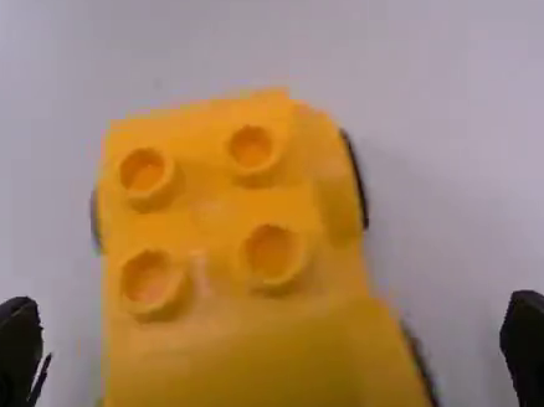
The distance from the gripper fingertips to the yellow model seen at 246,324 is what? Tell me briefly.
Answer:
About 3.0 centimetres straight-line.
